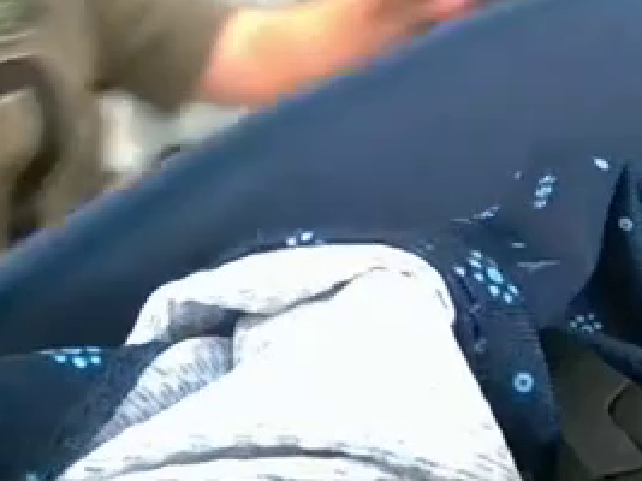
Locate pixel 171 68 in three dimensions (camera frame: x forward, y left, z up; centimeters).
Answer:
(68.1, 12.5, 14.7)

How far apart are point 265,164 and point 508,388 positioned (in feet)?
0.445

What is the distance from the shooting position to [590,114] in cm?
25.6

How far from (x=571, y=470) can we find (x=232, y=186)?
0.484ft

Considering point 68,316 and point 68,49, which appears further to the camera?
point 68,49

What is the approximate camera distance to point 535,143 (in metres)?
0.247

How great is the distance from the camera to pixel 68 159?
0.633 m

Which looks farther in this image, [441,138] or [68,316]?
[441,138]

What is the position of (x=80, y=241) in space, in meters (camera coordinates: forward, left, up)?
(0.179, 0.052, 0.000)

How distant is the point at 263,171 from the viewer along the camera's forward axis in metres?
0.205

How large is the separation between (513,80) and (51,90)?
47.3cm

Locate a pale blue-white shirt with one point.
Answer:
(304,366)

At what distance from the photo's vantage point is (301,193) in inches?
8.30

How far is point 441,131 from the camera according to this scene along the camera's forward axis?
231mm

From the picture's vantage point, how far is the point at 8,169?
0.603 metres

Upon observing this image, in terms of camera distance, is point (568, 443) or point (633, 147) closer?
point (568, 443)

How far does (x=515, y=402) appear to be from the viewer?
7.5cm
